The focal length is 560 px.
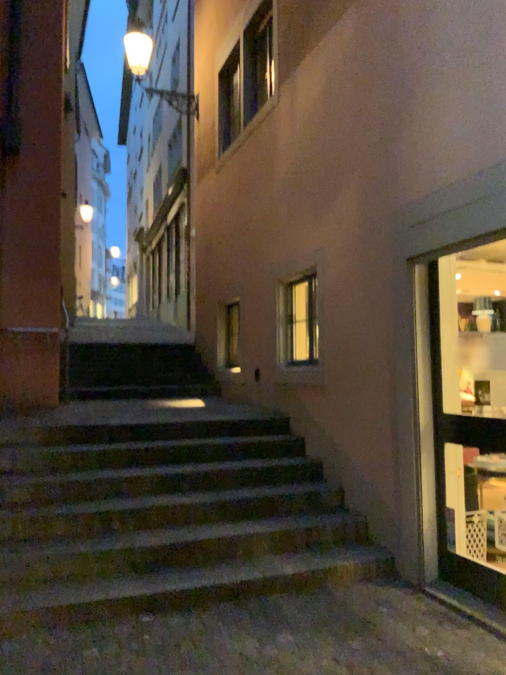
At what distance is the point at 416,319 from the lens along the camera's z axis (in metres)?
3.73

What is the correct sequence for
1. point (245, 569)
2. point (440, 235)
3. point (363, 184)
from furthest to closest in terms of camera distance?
point (363, 184), point (245, 569), point (440, 235)

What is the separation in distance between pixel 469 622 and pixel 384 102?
3446mm

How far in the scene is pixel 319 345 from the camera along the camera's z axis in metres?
5.00

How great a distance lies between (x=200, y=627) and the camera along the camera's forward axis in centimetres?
305

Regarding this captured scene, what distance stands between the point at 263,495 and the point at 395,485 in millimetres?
1064

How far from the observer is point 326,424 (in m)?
4.84

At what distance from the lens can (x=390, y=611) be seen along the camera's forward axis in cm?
327

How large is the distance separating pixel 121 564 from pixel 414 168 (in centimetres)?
321

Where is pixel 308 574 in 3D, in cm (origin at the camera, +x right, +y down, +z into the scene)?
(37, 160, 368)

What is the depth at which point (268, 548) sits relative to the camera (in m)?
3.90

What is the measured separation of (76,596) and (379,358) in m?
2.53

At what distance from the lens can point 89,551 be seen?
3.57 metres

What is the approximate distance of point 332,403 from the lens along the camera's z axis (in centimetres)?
476

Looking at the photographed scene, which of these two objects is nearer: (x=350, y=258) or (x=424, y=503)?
(x=424, y=503)

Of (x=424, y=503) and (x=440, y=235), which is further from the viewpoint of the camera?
(x=424, y=503)

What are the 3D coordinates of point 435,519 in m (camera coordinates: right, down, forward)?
(1.22, 1.27, 3.77)

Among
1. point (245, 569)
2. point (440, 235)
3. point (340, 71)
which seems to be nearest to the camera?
point (440, 235)

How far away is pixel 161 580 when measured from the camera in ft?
11.5

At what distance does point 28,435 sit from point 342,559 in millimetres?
2717

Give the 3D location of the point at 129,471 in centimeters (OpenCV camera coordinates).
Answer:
(-98, 113, 449)

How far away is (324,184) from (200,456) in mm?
2602

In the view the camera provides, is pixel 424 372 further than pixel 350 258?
No
